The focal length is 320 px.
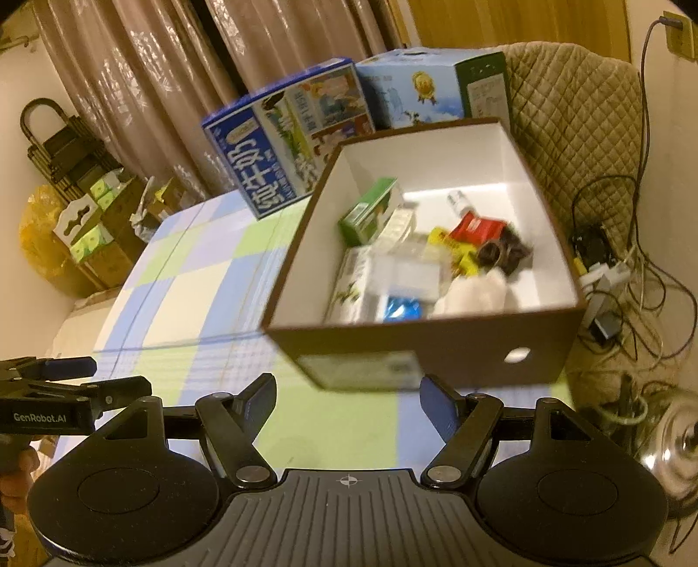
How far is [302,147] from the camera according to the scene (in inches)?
21.13

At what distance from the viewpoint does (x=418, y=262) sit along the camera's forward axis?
1.136 feet

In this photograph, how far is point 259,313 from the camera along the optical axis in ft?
1.471

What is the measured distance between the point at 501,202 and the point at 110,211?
143.2 cm

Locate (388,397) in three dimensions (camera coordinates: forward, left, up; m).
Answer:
(0.309, -0.040, -0.093)

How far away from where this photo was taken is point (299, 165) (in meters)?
0.561

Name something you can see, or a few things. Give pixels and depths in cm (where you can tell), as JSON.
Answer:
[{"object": "green packet", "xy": [370, 210], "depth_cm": 42.0}, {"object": "blue packet", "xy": [401, 309], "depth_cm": 35.0}, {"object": "dark ring", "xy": [501, 253]}, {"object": "box", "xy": [436, 349], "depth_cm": 23.5}, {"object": "red sachet", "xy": [475, 229], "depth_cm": 37.0}, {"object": "white glove", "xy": [475, 289], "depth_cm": 28.7}]

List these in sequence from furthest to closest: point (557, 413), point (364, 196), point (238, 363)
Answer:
point (364, 196)
point (238, 363)
point (557, 413)

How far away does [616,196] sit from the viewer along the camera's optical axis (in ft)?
1.814

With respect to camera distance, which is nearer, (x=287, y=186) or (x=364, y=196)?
(x=364, y=196)

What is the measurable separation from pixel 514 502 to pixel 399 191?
0.462 meters

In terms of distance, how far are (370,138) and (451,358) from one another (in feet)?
1.162

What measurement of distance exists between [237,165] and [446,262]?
41.0 cm

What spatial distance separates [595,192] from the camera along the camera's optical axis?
57.0 cm

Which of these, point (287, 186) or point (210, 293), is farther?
point (287, 186)

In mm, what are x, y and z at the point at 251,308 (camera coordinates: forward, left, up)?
(460, 140, -8)

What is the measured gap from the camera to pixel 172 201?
1157 millimetres

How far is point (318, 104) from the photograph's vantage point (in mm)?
485
